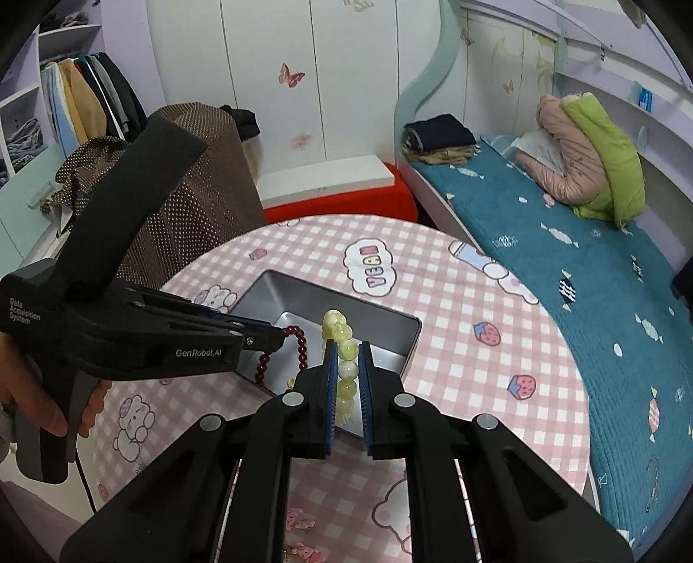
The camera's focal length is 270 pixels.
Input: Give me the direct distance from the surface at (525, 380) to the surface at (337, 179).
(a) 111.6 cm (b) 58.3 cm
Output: (a) 111.6 cm
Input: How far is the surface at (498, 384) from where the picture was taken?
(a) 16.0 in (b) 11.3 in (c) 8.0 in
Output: (c) 8.0 in
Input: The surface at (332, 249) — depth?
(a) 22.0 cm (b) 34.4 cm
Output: (b) 34.4 cm
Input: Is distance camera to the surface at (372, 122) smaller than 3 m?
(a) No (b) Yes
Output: (b) Yes
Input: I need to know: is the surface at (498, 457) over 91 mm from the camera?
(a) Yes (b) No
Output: (b) No
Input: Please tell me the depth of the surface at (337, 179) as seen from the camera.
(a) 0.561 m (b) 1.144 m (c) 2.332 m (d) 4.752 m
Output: (b) 1.144 m
